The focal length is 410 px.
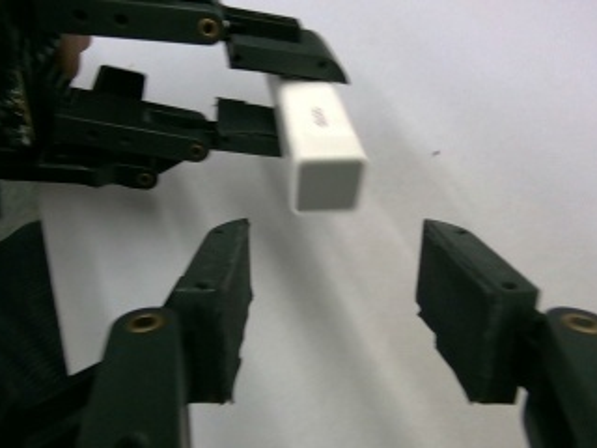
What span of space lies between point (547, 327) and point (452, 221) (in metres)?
0.129

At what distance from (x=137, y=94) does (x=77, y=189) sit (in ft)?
0.284

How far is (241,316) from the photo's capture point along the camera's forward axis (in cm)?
8.5

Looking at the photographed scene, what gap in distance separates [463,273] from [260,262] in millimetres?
121

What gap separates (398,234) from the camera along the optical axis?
0.622 ft

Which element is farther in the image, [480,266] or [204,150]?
[204,150]

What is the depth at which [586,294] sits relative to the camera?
0.170 meters

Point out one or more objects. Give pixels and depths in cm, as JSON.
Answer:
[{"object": "white stick", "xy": [321, 148], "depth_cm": 10.6}]

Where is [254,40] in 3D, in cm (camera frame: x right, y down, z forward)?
(-1.3, -5.6, 12.3)

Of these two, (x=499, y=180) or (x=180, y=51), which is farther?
(x=180, y=51)

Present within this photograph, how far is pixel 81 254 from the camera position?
198 millimetres

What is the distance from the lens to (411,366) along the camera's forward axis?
0.163m

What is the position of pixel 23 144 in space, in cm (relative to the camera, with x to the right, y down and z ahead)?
(-8.5, -2.4, 12.4)

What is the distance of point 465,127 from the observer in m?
0.214

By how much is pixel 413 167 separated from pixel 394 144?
0.017 m

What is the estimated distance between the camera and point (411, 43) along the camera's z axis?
0.247 meters

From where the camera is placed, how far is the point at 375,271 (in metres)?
0.182

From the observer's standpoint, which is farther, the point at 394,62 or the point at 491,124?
the point at 394,62
